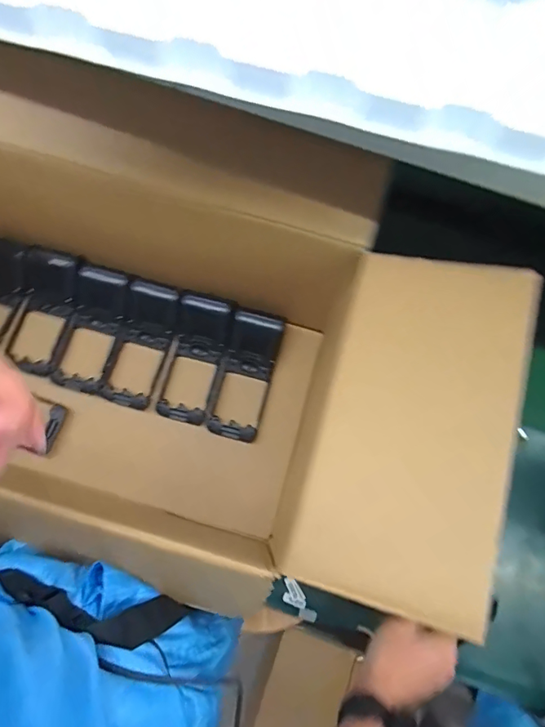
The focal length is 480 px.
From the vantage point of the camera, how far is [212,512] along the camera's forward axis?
796 mm

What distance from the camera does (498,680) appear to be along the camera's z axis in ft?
2.11

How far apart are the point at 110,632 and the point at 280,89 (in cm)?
41.0

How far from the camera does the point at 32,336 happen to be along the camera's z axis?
2.241 feet

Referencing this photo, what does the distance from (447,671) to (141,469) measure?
0.51 m

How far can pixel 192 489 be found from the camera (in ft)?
2.65

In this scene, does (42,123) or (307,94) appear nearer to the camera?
(307,94)

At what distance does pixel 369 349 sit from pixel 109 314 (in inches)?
16.48

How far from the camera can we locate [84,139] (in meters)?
0.49

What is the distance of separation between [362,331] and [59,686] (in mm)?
348

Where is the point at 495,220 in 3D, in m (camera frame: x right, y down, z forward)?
(0.337, -0.216, 0.719)

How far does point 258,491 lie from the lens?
0.81 meters

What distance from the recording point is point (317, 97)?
271mm

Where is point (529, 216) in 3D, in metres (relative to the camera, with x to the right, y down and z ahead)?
(0.378, -0.216, 0.702)

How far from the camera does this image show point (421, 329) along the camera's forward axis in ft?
1.41

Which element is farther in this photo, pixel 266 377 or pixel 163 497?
pixel 163 497

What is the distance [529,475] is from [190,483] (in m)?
0.53

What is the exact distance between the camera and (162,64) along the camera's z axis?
0.28 meters

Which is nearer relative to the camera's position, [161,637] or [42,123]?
[161,637]

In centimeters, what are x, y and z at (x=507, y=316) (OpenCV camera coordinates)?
(20.3, -4.0, 41.1)

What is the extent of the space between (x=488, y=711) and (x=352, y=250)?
0.86 metres

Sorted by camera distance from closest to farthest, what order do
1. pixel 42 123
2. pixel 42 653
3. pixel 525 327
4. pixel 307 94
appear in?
1. pixel 307 94
2. pixel 42 653
3. pixel 525 327
4. pixel 42 123

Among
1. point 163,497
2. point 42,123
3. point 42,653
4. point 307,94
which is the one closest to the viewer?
point 307,94
